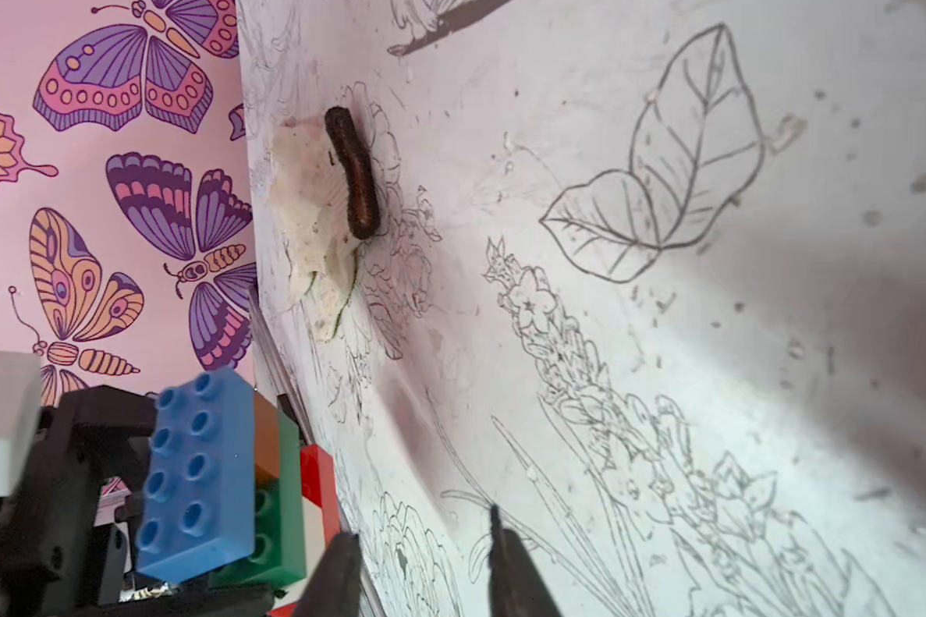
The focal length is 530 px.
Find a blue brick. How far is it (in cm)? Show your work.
Position in the image: (196, 491)
Endpoints: (148, 476), (253, 476)
Size in the image = 253 - 148 = 105 px
Real size ~ 3.8 cm
Distance from the camera = focal length * real size / size in the image = 530 * 3.8 / 105 = 19.2 cm
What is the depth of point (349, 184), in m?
0.267
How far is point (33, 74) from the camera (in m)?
0.544
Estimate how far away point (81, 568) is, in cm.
21.5
